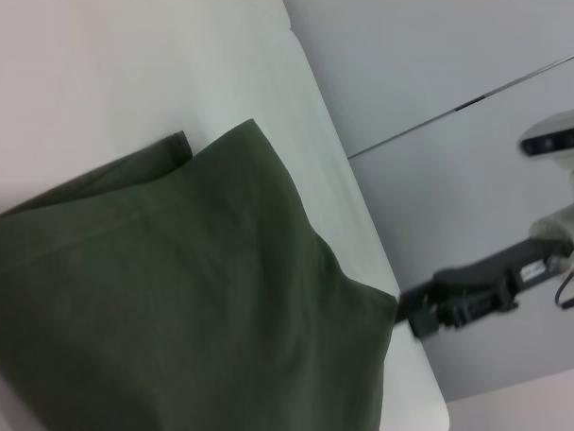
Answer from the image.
**So how far is the point at <209, 111> from the shirt at <184, 307>, in metres?**
0.228 metres

**What depth does the camera see the point at <29, 229> at, in metres?**
0.216 metres

**Report the depth value at the shirt at <184, 307>. (Unit: metres)**
0.273 metres

**depth from camera for the point at <182, 69>
(Unit: metres)**
0.447 metres

